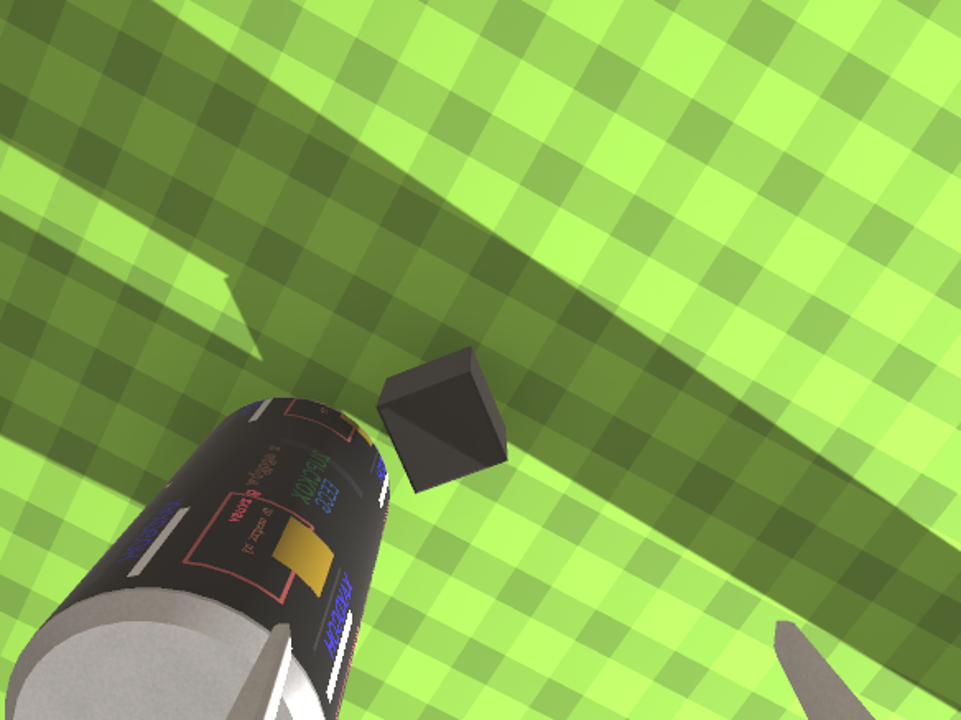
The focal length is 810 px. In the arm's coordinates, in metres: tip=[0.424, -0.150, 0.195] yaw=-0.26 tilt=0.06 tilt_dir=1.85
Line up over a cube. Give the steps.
Cube: pixel (443, 420)
Going straight down, the gripper lands at: (506, 374)
Gap right in the image: about -0.019 m
Gap up in the image: about -0.004 m
Image right, in the arm's axes = (cos(yaw), sin(yaw)) = (cos(-0.26), sin(-0.26)) = (0.966, -0.257)
Image up, in the arm's axes = (-sin(yaw), cos(yaw)) = (0.257, 0.966)
Move = gap right * image right + gap up * image up = -0.019 * (0.966, -0.257) + (-0.004) * (0.257, 0.966) = (-0.019, 0.001) m
Goal = tip + move = (0.424, -0.150) + (-0.019, 0.001) = (0.405, -0.149) m
Length of the move = sqrt((-0.019)^2 + 0.001^2) = 0.019 m
Lined up before moving (within 0.02 m)? 0.019 < 0.02, so yes
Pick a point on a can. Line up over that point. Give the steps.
Can: pixel (222, 579)
Going straight down, the gripper lands at: (506, 374)
Gap right in the image: about -0.060 m
Gap up in the image: about -0.008 m
Image right, in the arm's axes = (cos(yaw), sin(yaw)) = (cos(-0.26), sin(-0.26)) = (0.966, -0.257)
Image up, in the arm's axes = (-sin(yaw), cos(yaw)) = (0.257, 0.966)
Move = gap right * image right + gap up * image up = -0.060 * (0.966, -0.257) + (-0.008) * (0.257, 0.966) = (-0.060, 0.008) m
Goal = tip + move = (0.424, -0.150) + (-0.060, 0.008) = (0.364, -0.142) m
Length of the move = sqrt((-0.060)^2 + 0.008^2) = 0.061 m
Lined up before moving (within 0.02 m)? 0.061 >= 0.02, so no
